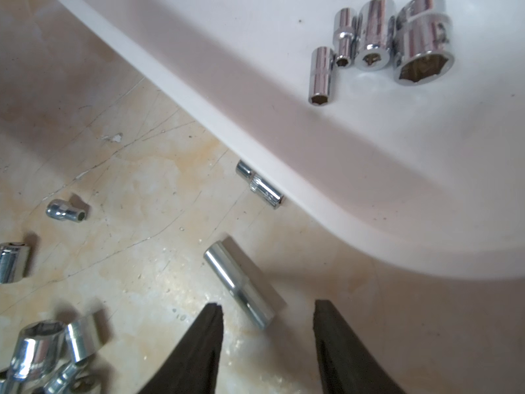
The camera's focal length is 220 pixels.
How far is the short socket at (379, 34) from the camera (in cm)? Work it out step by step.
True size ≈ 1.7 cm
Endpoints: (358, 33), (393, 36)
Size in pixels = √((393 - 358)² + (36 - 33)²) = 35 px
Depth = focal length × true size / size in pixels = 220 × 1.7 / 35 = 10.7 cm
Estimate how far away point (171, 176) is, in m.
0.135
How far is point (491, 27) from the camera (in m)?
0.112
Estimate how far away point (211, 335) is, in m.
0.079
